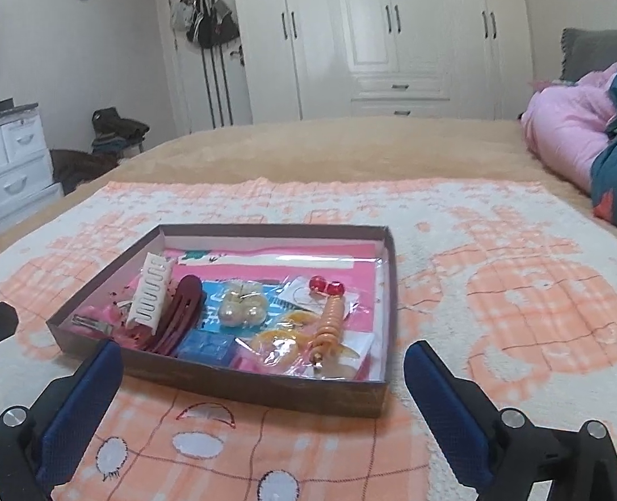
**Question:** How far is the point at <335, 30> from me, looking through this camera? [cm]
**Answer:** ~226.5 centimeters

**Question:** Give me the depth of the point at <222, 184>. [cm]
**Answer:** ~71.6 centimeters

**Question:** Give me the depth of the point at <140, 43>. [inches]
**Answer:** ~98.9 inches

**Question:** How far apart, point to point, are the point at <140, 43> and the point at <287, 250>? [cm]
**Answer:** ~318.6 centimeters

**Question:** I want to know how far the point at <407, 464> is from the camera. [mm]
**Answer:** ~176 millimeters

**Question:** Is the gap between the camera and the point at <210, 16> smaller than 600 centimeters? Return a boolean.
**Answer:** true

